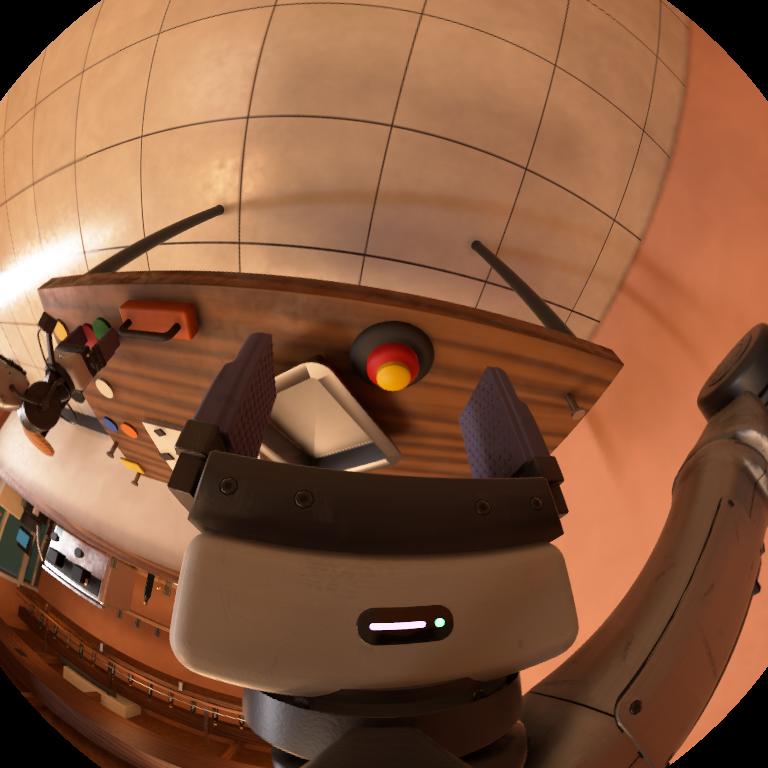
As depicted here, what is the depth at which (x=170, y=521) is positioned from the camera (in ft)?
5.042

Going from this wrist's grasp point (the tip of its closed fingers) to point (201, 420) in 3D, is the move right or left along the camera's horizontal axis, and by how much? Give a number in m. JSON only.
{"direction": "left", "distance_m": 0.051}

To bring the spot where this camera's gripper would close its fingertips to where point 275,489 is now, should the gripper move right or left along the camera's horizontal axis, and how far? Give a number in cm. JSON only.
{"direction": "left", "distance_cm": 2.1}

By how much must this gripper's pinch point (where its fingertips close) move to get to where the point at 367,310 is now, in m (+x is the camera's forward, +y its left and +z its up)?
(0.224, 0.018, 0.092)

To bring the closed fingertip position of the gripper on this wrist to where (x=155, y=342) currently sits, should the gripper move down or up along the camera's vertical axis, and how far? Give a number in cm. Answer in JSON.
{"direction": "up", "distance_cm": 6.7}

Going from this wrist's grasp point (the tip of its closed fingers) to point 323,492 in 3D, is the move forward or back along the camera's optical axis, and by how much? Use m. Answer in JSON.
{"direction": "back", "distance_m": 0.071}

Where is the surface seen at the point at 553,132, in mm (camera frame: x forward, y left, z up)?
(690, -680, 1008)

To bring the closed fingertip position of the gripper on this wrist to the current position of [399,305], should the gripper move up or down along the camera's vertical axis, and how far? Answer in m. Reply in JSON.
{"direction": "up", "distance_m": 0.098}

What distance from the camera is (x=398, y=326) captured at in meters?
0.363

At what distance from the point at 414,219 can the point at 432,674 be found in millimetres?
1203

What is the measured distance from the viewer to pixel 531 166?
0.812 meters

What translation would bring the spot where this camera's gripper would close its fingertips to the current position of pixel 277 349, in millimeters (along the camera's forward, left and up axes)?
(259, 149, 48)

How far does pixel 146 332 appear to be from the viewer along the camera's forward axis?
0.951 feet

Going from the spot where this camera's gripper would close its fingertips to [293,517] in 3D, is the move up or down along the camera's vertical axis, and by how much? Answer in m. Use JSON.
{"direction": "down", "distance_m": 0.030}

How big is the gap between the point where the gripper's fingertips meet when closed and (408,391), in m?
0.324

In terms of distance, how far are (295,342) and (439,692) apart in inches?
15.56

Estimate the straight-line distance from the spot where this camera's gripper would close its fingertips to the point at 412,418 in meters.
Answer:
0.375

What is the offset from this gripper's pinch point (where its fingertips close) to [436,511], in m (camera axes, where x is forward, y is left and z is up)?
(-0.069, -0.015, -0.031)

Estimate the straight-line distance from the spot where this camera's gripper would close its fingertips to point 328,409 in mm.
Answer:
356

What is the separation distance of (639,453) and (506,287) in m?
1.036
